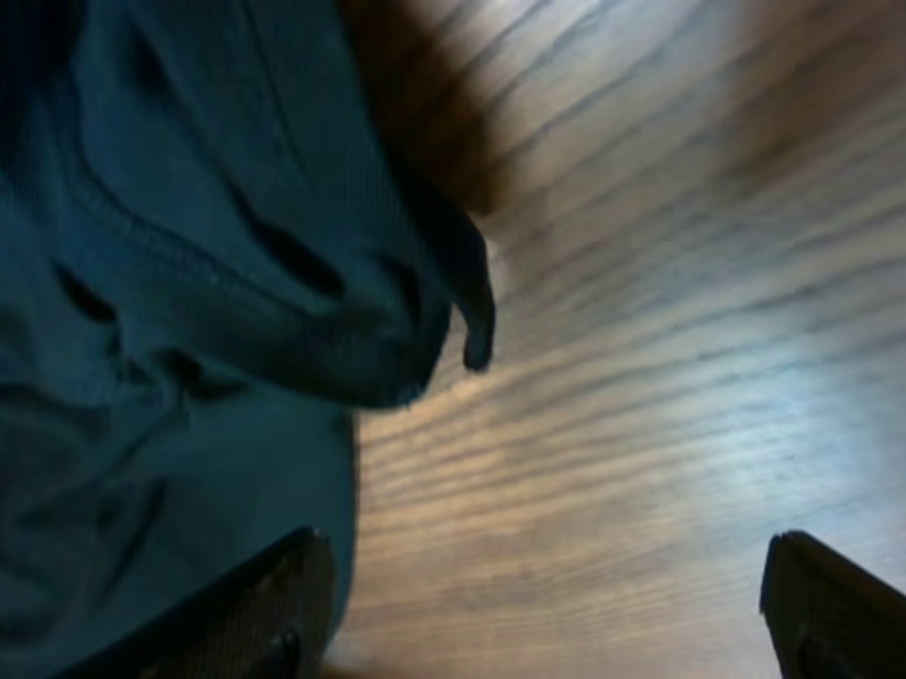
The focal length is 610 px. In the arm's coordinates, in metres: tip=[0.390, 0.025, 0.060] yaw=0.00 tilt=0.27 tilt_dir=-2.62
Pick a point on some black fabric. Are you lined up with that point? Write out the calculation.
Black fabric: at (216, 270)
Spot straight below the gripper: (614, 335)
Gap right in the picture: about -0.078 m
Gap up in the picture: about 0.025 m
Picture right, in the arm's axes = (cos(yaw), sin(yaw)) = (cos(0.00), sin(0.00)) = (1.000, 0.000)
Picture up, in the arm's axes = (-sin(yaw), cos(yaw)) = (0.000, 1.000)
Move = gap right * picture right + gap up * picture up = -0.078 * (1.000, 0.000) + 0.025 * (0.000, 1.000) = (-0.078, 0.025) m
Target = tip + move = (0.390, 0.025) + (-0.078, 0.025) = (0.312, 0.050) m
Length of the move = sqrt((-0.078)^2 + 0.025^2) = 0.082 m
Lined up (within 0.02 m)? 0.082 >= 0.02, so no
